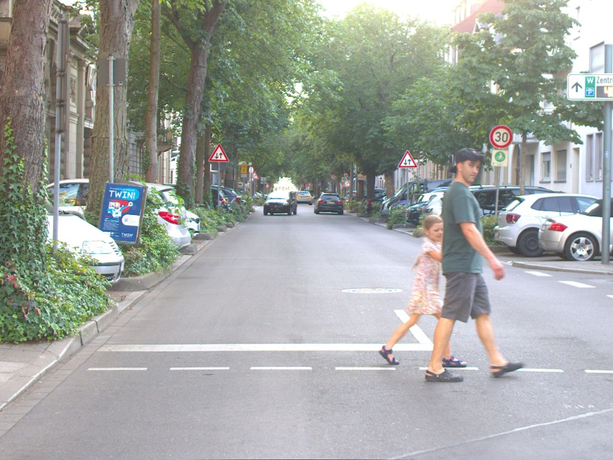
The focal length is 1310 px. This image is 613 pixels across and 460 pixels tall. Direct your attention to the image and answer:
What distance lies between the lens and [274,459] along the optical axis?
735 centimetres

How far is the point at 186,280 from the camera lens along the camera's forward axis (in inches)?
809

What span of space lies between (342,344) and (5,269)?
10.4 feet

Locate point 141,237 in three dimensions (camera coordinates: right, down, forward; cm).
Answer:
(-248, 11, 1963)

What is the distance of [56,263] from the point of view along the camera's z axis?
43.8ft

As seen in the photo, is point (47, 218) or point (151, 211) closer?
point (47, 218)

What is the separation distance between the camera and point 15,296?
11820 millimetres

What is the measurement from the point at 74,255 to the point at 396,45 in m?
52.0

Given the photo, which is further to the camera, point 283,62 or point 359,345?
point 283,62

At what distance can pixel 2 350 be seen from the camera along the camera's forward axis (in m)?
11.3

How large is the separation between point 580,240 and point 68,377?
59.9 ft

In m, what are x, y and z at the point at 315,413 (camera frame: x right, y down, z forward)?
(0.06, 1.22, 8.80)

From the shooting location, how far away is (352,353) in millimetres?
11764

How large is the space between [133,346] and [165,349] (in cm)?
49

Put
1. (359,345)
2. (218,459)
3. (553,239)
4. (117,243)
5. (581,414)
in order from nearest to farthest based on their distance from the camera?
(218,459) < (581,414) < (359,345) < (117,243) < (553,239)

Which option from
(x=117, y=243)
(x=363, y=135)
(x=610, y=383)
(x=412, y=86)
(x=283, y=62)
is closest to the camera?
(x=610, y=383)

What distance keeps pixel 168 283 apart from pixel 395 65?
49.7 metres

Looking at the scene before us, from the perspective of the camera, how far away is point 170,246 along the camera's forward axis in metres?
20.8

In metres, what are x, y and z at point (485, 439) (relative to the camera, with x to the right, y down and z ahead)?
(1.09, 1.26, 8.00)

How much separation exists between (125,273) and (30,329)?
4.96 meters

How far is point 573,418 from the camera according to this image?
8743 millimetres

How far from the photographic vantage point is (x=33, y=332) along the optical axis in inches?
462

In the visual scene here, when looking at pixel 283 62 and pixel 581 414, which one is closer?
pixel 581 414
